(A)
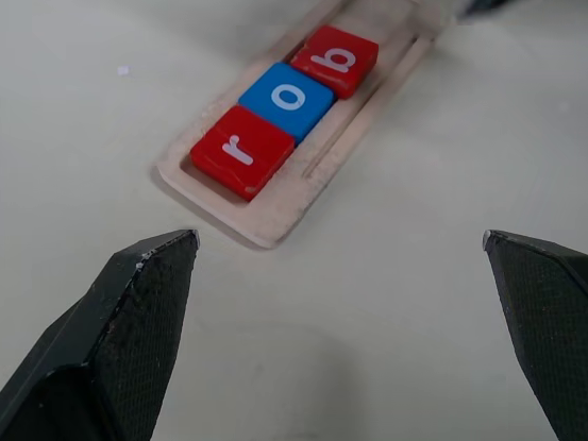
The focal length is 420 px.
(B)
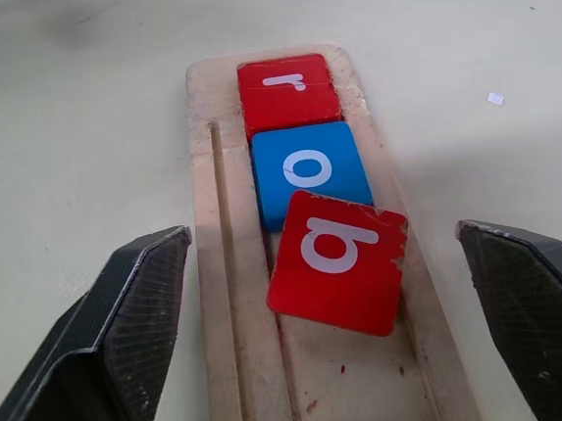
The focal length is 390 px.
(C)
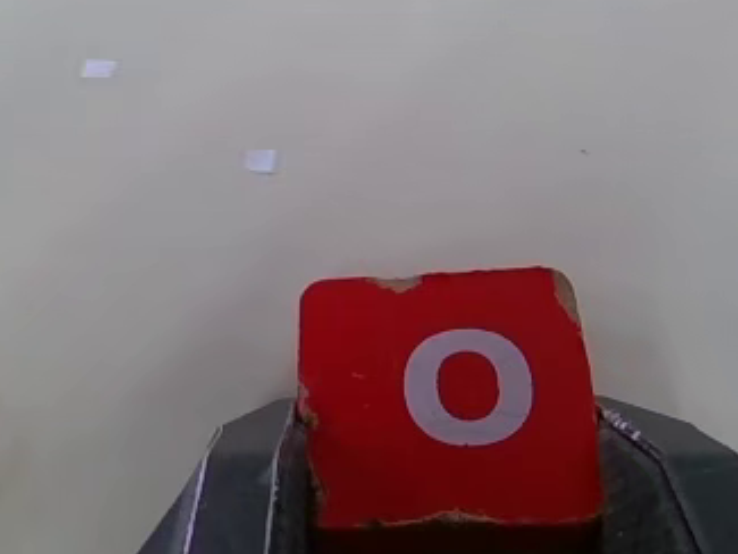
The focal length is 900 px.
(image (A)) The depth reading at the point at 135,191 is 167 millimetres.
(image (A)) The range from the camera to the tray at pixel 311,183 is 171 millimetres.
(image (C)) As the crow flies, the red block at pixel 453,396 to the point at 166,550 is 37 millimetres.
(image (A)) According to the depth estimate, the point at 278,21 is 215 millimetres from the camera.
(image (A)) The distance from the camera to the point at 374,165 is 180 millimetres.
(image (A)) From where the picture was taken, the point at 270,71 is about 187 millimetres away.
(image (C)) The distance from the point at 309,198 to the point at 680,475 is 68 millimetres.
